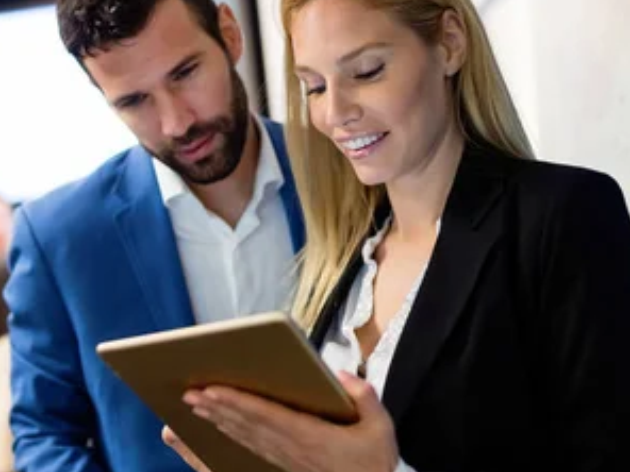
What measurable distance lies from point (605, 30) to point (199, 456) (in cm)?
83

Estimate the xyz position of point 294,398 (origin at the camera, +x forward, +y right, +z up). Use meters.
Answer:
(0.89, -0.02, -0.14)

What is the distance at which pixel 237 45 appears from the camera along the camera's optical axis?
1.59m

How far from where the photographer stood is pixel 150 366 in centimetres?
89

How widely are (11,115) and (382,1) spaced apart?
5.28m

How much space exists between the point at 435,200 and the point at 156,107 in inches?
18.6

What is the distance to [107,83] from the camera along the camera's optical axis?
1.43m

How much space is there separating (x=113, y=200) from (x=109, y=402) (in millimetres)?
288

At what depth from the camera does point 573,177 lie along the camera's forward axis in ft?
3.20

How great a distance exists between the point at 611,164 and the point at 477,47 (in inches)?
19.3

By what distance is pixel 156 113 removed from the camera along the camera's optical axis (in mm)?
1427

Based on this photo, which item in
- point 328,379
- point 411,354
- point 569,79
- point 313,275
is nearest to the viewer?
point 328,379

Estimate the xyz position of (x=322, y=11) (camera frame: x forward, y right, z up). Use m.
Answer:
(1.07, 0.01, 0.22)

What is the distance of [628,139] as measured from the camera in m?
1.41

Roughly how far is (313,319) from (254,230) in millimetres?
354

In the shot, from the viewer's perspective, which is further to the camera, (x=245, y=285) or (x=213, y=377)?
(x=245, y=285)

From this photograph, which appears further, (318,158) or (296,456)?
(318,158)

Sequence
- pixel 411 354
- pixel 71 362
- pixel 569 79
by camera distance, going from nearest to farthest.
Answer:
pixel 411 354 < pixel 71 362 < pixel 569 79

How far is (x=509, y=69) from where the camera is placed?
238 cm

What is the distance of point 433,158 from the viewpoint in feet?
3.67

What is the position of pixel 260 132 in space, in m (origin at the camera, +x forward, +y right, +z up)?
(1.61, -0.08, 0.16)

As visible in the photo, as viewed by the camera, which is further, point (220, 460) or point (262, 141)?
point (262, 141)

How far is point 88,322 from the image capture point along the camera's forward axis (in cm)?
143
